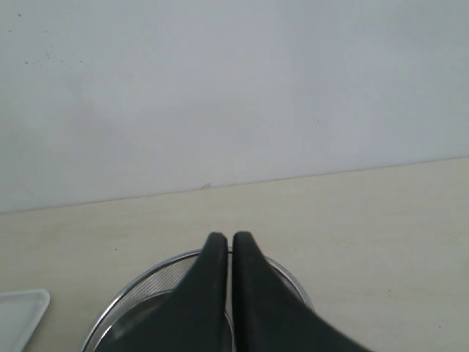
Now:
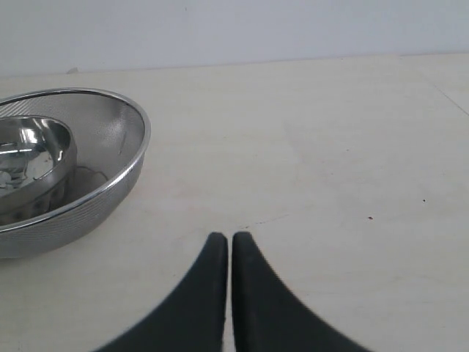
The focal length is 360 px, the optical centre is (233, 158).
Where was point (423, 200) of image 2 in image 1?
out of view
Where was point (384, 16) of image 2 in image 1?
out of view
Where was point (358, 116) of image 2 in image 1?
out of view
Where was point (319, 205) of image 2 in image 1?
out of view
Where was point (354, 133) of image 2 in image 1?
out of view
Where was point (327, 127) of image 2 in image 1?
out of view
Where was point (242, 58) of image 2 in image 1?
[391, 163]
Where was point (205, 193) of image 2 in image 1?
out of view
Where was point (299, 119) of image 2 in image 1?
out of view
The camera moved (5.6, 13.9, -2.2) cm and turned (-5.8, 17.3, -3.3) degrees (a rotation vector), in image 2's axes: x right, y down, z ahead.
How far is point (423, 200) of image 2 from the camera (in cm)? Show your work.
Same point in image 1: out of view, so can't triangulate
Depth by eye ≈ 36.3 cm
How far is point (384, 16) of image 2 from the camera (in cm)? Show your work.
Same point in image 1: out of view, so can't triangulate
Depth by eye ≈ 64.6 cm
